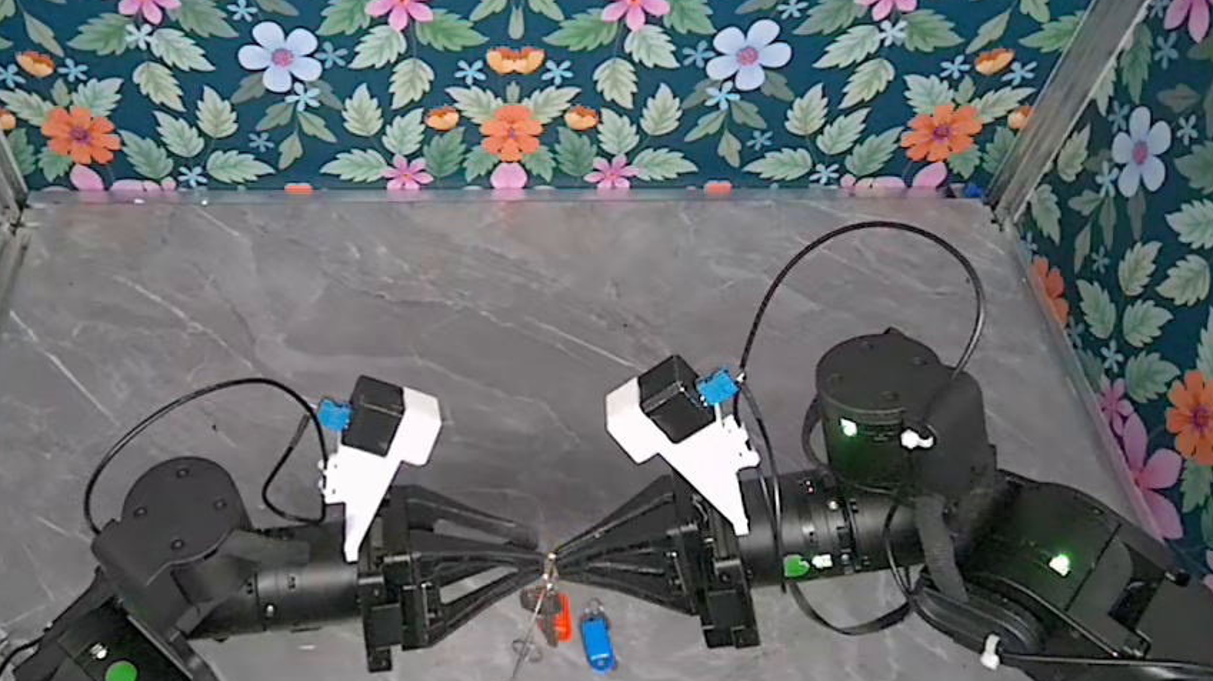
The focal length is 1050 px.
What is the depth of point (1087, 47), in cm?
107.9
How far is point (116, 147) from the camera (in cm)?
121.7
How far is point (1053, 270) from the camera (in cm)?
119.7
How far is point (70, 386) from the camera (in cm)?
107.1
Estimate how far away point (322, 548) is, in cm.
56.9
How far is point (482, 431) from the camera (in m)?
1.037
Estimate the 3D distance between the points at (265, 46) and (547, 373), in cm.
45.7
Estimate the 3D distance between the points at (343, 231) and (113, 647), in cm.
70.7
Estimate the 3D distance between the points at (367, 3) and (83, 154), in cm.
40.1
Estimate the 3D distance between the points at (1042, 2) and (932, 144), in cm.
20.0
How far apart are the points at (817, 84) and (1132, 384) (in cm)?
44.3
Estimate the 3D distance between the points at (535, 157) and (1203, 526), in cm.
75.2
